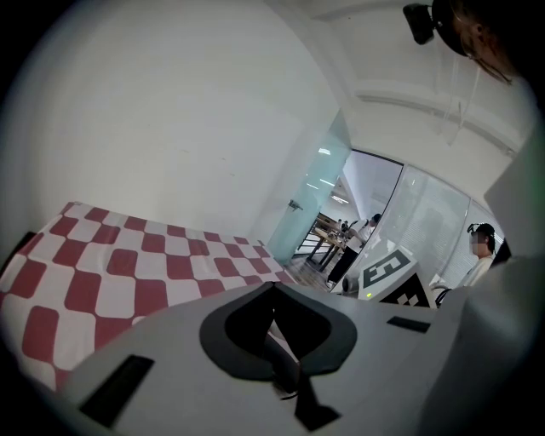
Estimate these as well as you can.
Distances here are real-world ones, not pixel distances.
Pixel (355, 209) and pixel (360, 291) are 3.13m apart.
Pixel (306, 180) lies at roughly 1.51m from the camera.
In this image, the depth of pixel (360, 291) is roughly 0.11m.
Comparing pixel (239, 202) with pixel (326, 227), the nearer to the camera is pixel (239, 202).
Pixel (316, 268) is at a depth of 2.81m.
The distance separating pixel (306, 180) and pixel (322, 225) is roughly 1.70m.
